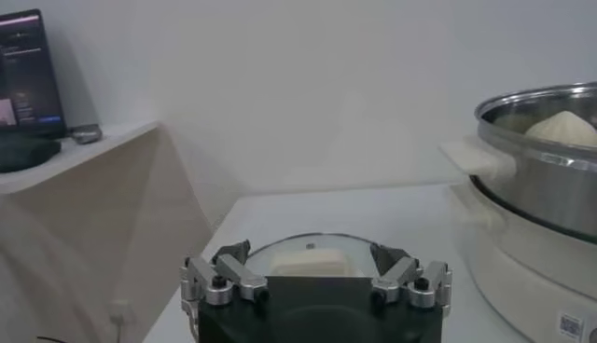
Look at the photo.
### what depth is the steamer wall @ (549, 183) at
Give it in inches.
9.6

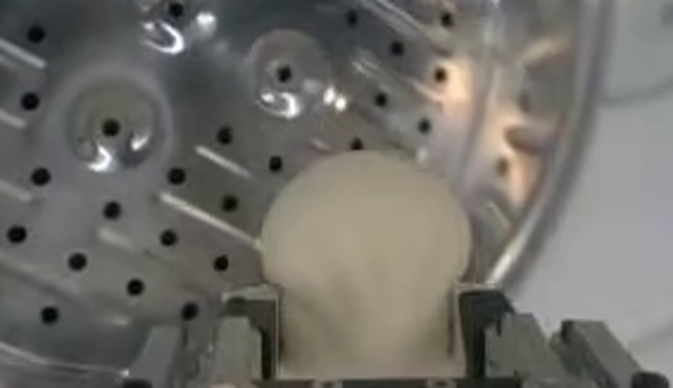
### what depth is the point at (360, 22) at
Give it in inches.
12.8

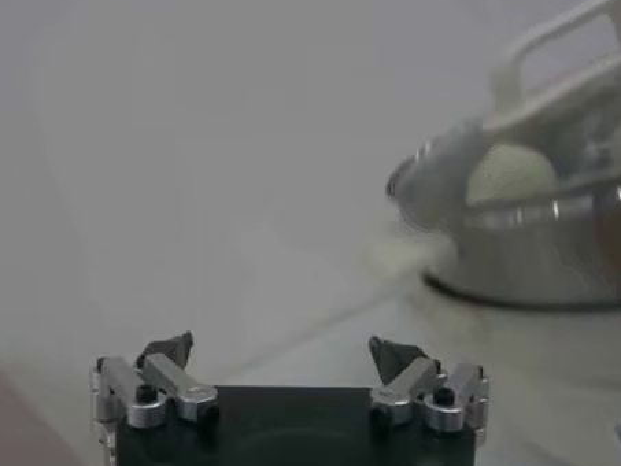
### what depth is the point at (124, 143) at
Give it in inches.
18.1

